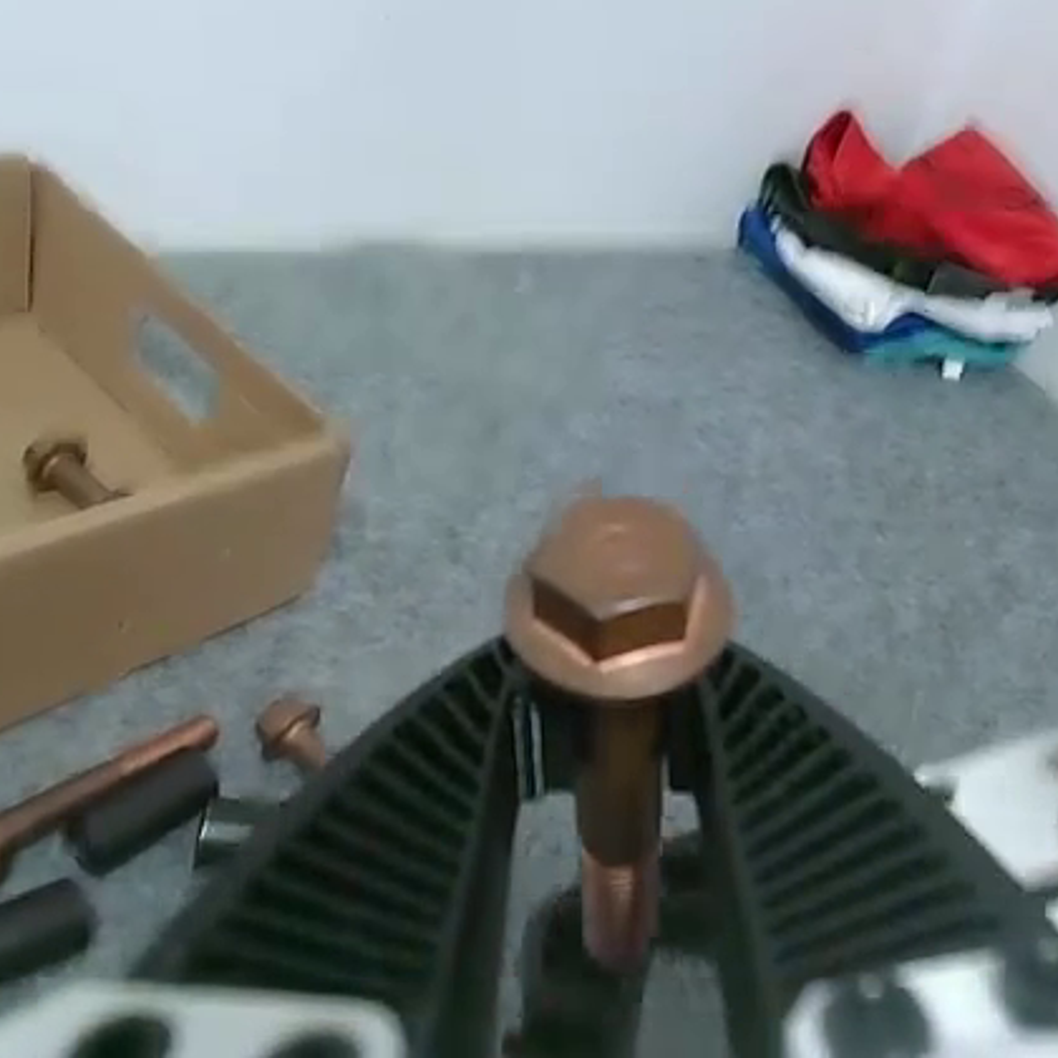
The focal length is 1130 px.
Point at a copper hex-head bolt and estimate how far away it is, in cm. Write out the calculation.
Pixel: (288, 724)
Endpoints: (284, 697), (295, 764)
Size in the image = √((295 - 284)² + (764 - 697)²) = 68 px
Physical size ≈ 2.0 cm
Depth = focal length · physical size / size in the image = 1130 · 2.0 / 68 = 33.2 cm
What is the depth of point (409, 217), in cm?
60.2
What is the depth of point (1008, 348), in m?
0.753
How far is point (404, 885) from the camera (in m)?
0.092
